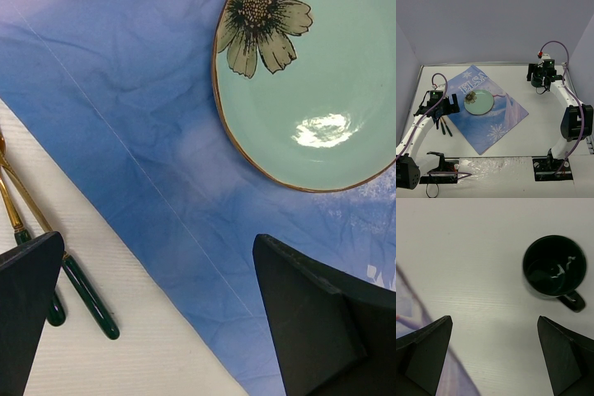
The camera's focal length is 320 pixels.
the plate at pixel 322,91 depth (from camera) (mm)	279
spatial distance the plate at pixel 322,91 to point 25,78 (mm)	234
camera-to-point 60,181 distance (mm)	237
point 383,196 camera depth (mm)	314
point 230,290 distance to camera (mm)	288
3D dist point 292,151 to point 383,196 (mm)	105
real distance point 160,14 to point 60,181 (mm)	145
